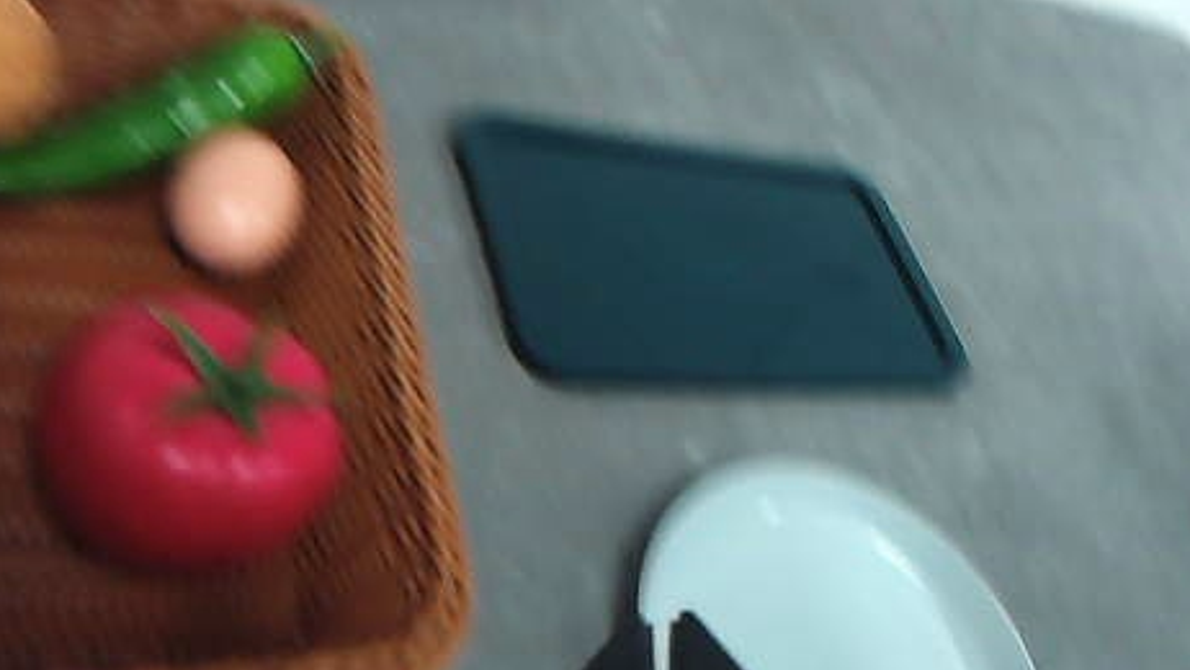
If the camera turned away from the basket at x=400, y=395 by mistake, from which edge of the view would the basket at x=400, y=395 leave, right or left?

Left.

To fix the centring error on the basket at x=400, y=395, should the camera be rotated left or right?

Left.

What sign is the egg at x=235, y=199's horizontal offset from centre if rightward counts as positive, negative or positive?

Negative.

